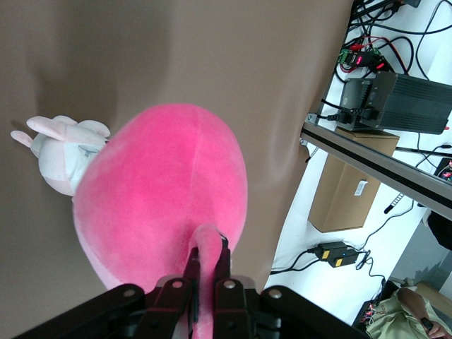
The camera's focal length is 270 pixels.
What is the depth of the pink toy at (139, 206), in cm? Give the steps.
Actual size ~ 12.2 cm
Opposite edges: (77, 188), (240, 235)
Size in pixels = sqrt((240 - 77)**2 + (235 - 188)**2) = 170 px
Depth = focal length * actual size / size in pixels = 270 * 12.2 / 170 = 19.4 cm
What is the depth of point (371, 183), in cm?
78.9
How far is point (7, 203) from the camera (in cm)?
50.6
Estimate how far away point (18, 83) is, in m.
0.435
